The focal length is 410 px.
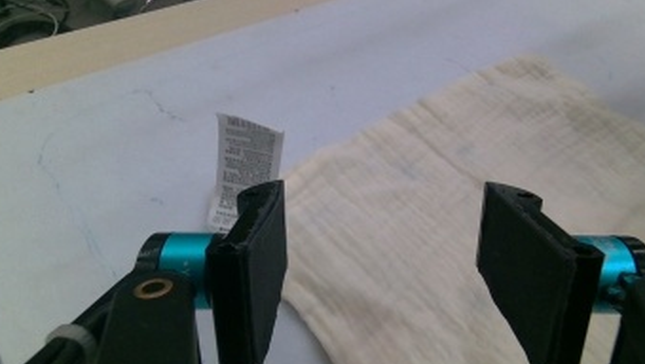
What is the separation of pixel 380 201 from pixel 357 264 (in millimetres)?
43

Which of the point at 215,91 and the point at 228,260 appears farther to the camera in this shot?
the point at 215,91

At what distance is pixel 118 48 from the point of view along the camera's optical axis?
294mm

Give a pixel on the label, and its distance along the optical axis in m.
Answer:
(247, 162), 0.186 m

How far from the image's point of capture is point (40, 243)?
0.657ft

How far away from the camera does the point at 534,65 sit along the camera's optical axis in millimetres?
341

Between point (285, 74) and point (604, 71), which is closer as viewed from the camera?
point (285, 74)

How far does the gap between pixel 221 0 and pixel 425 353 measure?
1.015ft

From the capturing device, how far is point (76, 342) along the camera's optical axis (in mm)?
65

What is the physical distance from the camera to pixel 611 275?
68 mm

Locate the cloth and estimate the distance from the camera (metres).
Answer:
(473,156), 0.266 metres

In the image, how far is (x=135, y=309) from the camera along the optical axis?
65mm

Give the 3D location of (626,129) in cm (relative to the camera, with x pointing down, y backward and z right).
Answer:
(-4.0, -30.2, 23.3)

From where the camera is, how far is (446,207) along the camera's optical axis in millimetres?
238

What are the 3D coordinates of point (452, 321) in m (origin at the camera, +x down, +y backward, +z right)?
(0.068, -0.196, 0.064)

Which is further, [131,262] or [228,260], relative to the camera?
[131,262]

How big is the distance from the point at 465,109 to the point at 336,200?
0.427 ft

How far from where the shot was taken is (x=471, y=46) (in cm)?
34.7

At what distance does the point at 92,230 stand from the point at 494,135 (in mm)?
250
